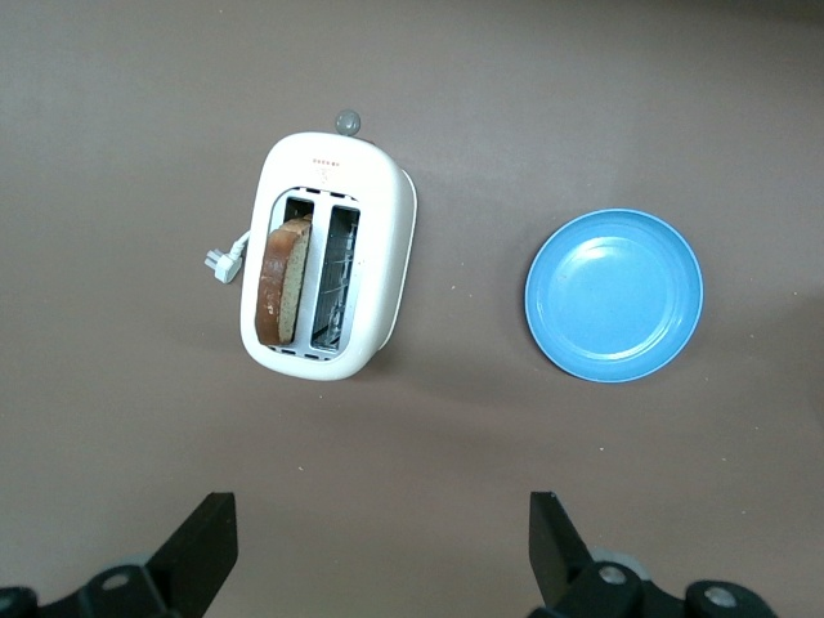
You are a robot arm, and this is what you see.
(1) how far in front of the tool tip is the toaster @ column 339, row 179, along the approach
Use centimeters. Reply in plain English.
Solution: About 28.0 cm, forward only.
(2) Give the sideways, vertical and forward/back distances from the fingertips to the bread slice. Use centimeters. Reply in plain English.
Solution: Go 9.1 cm left, 9.6 cm up and 23.7 cm forward.
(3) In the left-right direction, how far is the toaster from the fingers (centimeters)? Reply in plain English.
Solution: Maybe 5.7 cm left.
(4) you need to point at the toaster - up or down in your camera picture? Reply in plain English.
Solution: Shift up.
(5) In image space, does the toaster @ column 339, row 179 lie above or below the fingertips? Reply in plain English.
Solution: In the picture, the toaster @ column 339, row 179 is above the fingertips.
